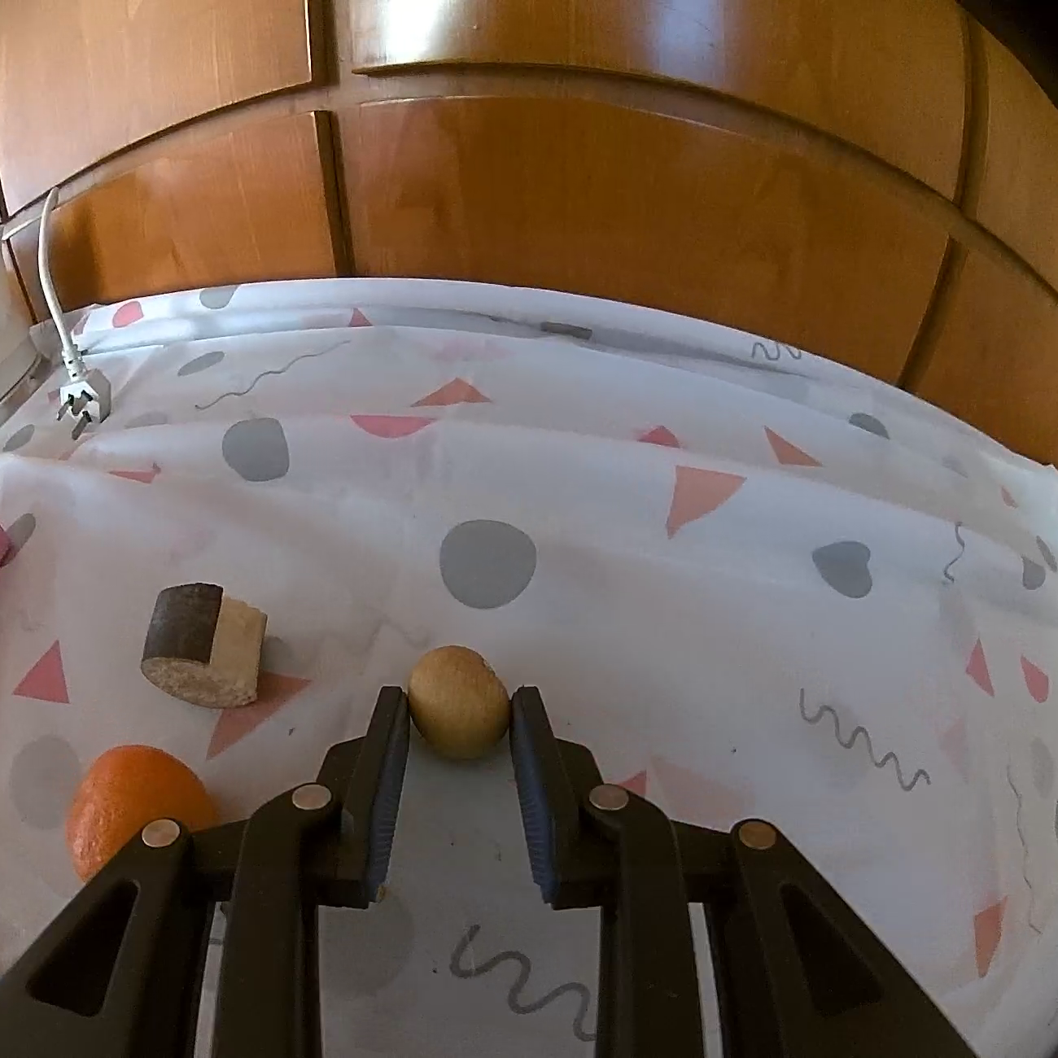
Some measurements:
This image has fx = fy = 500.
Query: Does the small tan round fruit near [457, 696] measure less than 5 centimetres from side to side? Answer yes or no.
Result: Yes
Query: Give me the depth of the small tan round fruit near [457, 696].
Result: That's 11.0 centimetres.
